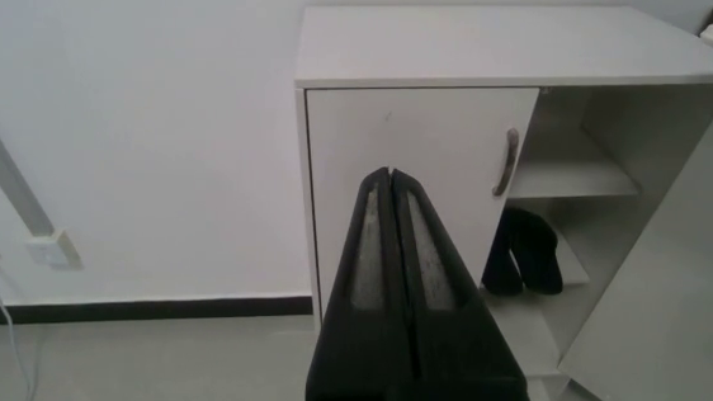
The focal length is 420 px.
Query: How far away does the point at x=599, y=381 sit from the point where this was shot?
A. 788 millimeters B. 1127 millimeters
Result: A
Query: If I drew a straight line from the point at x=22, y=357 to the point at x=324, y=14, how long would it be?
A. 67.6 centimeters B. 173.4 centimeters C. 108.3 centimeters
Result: C
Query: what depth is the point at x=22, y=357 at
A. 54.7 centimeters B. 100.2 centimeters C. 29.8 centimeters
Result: B
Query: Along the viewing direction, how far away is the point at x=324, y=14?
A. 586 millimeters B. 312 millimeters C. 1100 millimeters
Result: A
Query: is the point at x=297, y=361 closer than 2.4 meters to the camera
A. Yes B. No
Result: A
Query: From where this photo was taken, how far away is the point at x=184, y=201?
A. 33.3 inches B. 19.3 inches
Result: A
